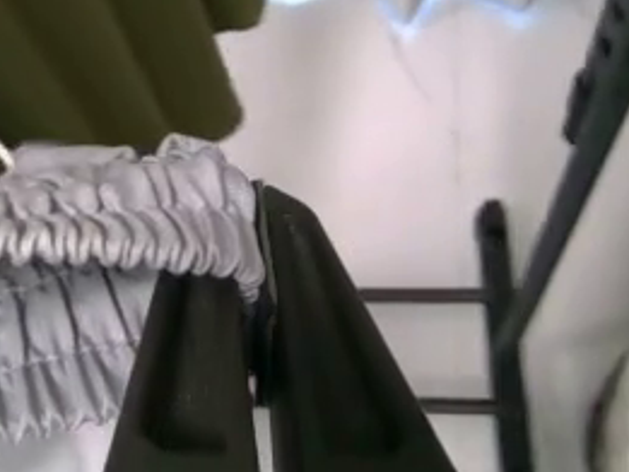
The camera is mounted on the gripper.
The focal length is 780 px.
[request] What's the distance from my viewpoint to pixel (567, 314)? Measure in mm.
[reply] Roughly 1047 millimetres.
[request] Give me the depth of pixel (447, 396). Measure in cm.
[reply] Close to 99.6 centimetres.
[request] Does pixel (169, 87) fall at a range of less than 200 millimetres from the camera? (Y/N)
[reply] N
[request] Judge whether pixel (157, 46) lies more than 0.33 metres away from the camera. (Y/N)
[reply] Y
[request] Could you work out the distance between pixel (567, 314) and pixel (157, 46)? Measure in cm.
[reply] Roughly 72.1 centimetres.
